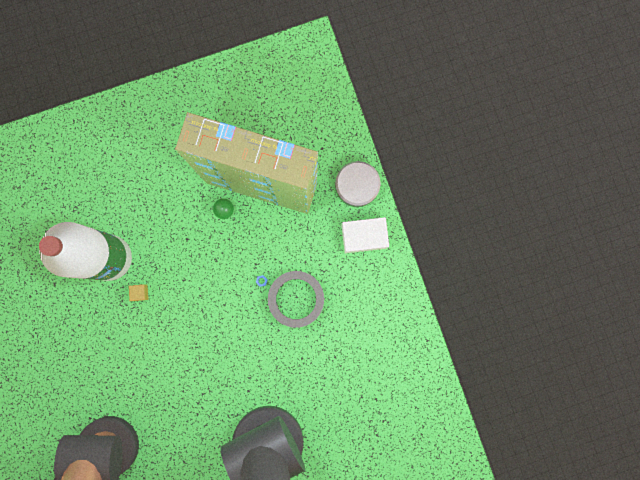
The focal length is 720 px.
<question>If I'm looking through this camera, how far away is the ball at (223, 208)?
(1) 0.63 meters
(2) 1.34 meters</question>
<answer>2</answer>
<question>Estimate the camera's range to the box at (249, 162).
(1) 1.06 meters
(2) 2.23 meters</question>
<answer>1</answer>
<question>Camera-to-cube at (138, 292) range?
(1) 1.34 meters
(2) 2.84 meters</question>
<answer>1</answer>
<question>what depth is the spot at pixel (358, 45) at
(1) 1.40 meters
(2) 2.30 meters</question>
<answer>2</answer>
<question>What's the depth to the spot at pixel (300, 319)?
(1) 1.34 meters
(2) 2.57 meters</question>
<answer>1</answer>
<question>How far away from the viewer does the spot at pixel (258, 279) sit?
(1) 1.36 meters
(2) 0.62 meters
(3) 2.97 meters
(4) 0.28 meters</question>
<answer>1</answer>
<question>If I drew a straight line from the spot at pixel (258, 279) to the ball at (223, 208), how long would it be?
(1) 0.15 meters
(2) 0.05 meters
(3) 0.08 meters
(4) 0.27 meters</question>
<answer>1</answer>
